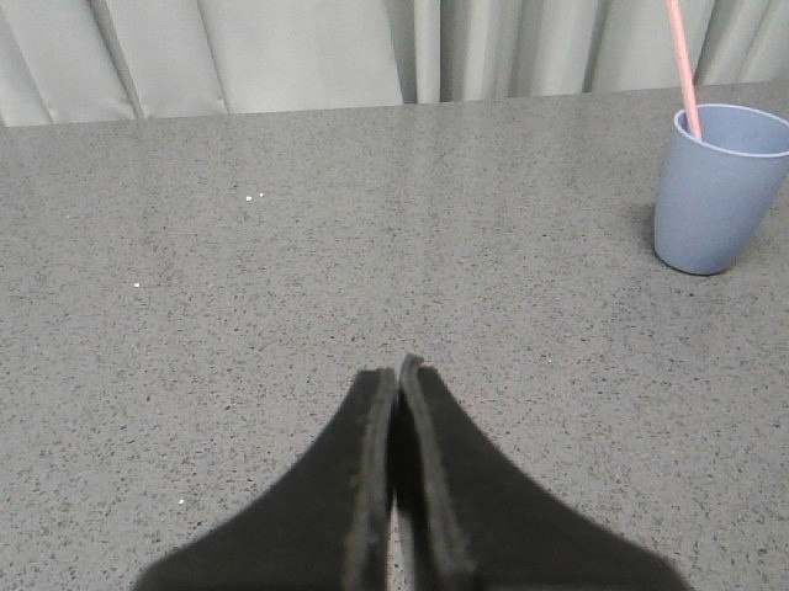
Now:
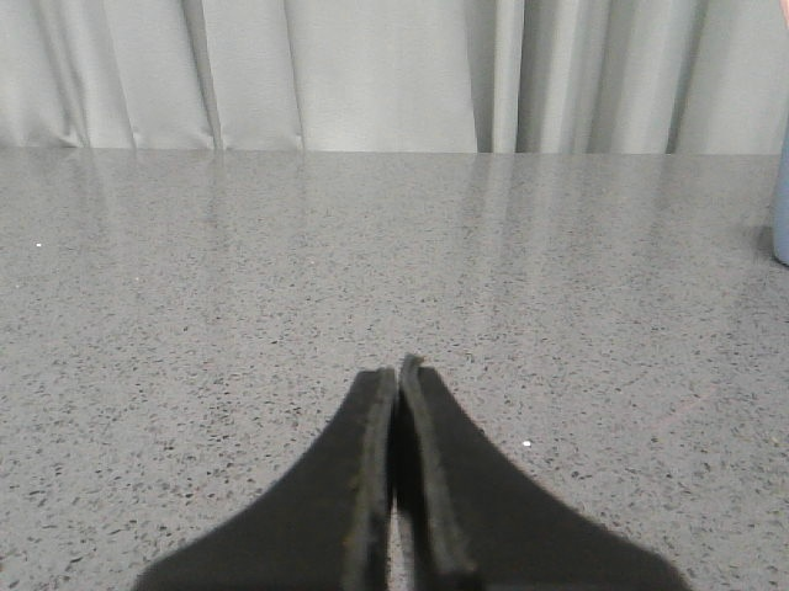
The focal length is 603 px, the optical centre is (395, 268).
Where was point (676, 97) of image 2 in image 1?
[592, 35]
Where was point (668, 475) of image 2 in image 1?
hidden
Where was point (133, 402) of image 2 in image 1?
[119, 488]
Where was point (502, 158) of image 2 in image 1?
[427, 109]
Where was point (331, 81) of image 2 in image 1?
[247, 41]
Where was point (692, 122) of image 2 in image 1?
[608, 55]
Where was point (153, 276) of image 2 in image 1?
[107, 325]
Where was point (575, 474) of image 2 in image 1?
hidden
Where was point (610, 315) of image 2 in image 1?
[510, 339]
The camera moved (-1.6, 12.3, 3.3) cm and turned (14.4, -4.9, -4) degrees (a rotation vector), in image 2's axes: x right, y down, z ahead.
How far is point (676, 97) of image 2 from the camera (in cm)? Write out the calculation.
Same point in image 1: (592, 35)
Lens distortion: small
With the camera's turn undone = (592, 35) rotated by (-14.4, 4.9, 4) degrees = (648, 208)
Shift in y = 208 − 97 = 111 px
Pixels from centre = 208 − 268 = -60 px
Depth = (focal length × move down − pixels from centre × move ahead) / shift = (603 × 12.3 − (-60) × 3.3) / 111 = (7416.9 − (-198)) / 111 = 7614.9 / 111 = 68.6 cm
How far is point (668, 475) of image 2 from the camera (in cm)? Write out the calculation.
Same point in image 1: hidden, so can't triangulate
Depth by eye ≈ 22.0 cm
